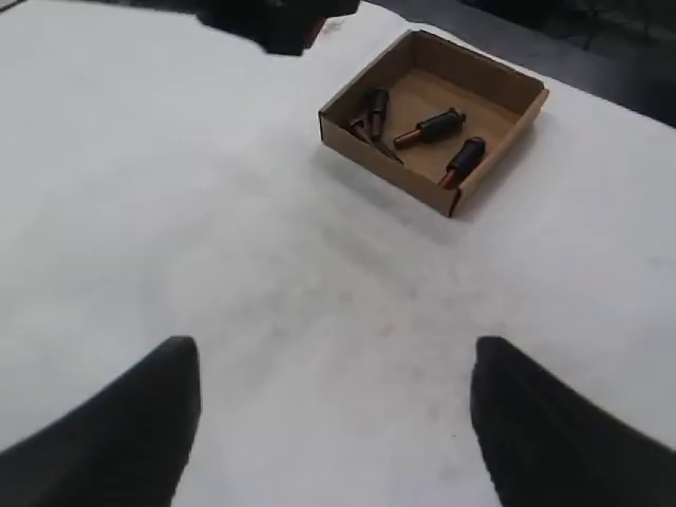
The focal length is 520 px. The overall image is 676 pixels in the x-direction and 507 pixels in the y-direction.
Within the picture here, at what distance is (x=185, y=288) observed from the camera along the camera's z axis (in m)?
0.424

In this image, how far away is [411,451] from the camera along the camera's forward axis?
0.354 metres

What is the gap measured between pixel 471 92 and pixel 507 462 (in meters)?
0.494

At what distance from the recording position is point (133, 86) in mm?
564

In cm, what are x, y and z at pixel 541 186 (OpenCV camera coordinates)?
(18.5, -4.1, 47.9)

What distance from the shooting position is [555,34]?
5.652 feet

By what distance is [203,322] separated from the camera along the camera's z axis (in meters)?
0.408

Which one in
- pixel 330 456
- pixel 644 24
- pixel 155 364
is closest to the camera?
pixel 155 364

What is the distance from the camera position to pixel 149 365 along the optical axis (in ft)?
0.324

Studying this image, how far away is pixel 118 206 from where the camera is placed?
0.473 metres

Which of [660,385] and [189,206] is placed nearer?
[660,385]

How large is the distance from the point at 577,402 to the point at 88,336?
1.301 ft

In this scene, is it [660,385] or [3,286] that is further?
[3,286]

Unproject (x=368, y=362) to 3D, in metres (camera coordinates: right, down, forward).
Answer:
(0.021, 0.099, 0.388)

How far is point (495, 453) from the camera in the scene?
107 mm

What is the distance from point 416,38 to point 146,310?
0.376 meters

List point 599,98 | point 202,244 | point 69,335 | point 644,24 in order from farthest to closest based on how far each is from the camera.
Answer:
1. point 644,24
2. point 599,98
3. point 202,244
4. point 69,335

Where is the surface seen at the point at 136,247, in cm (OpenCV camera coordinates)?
(-17.6, 1.5, 44.7)

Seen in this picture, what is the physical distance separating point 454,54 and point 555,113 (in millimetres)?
118

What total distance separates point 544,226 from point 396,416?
0.698 ft

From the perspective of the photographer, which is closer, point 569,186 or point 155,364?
point 155,364

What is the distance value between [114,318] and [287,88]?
0.294m

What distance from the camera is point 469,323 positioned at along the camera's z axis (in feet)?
1.328
